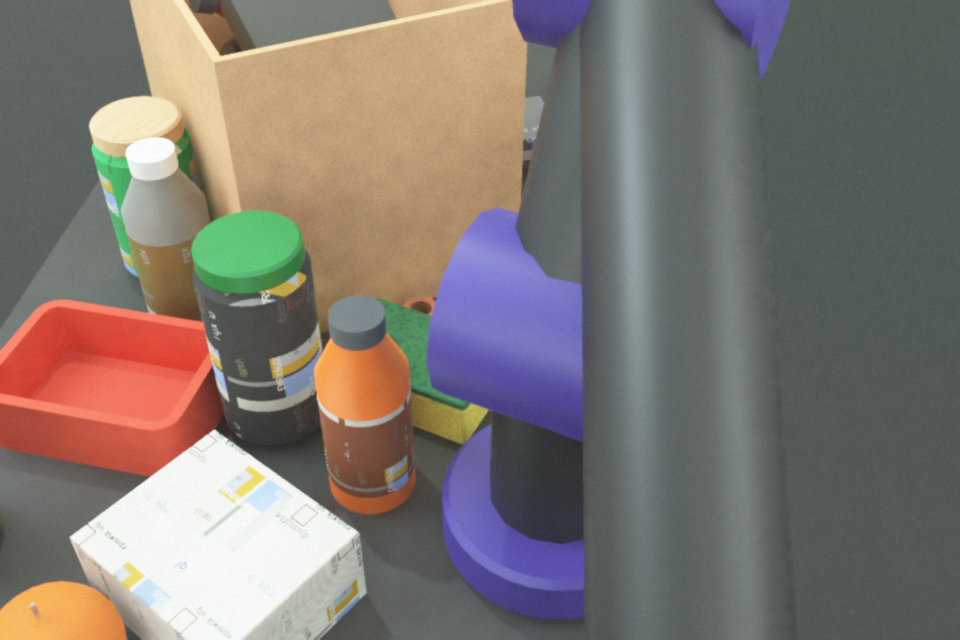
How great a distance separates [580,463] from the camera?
50.4cm

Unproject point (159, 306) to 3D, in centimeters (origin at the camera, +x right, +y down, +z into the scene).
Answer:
(-22.1, -0.9, 69.9)

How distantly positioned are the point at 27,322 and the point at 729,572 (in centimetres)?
50.7

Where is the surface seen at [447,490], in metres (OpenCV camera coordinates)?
(-0.018, 0.097, 0.575)

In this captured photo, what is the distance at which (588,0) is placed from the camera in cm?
42.8

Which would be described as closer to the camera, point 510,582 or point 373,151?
point 510,582

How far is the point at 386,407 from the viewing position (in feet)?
1.80

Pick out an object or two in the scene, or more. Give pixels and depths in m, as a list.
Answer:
- jar [260,324]: 0.570 m
- tray [107,380]: 0.682 m

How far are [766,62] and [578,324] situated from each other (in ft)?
0.50

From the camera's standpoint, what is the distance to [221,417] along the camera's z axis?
0.66 metres

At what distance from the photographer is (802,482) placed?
1.58 meters

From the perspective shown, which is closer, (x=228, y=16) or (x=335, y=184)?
(x=335, y=184)

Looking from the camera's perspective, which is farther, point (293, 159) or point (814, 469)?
point (814, 469)

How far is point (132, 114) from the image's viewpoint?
2.314ft

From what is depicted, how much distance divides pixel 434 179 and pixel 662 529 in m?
0.39

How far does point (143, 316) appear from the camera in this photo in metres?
0.67

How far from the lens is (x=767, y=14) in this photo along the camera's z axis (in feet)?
1.40

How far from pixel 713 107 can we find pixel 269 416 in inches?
13.66
